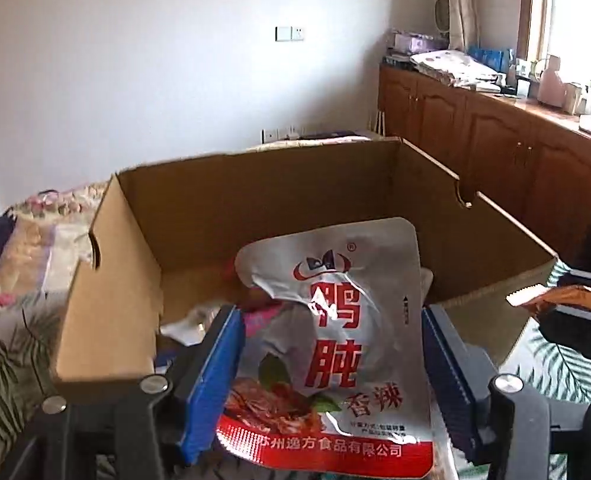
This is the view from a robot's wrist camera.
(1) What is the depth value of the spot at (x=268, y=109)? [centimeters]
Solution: That's 199.8 centimeters.
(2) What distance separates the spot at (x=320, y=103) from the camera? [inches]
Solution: That's 81.8 inches.
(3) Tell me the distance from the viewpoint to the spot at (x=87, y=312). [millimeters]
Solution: Its depth is about 193 millimeters.
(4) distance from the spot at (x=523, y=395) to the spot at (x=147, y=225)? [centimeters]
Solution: About 35.4 centimeters, straight-line.
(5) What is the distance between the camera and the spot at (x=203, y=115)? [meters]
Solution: I'd estimate 1.885 meters.
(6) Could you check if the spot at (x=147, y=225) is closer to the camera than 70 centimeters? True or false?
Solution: True.
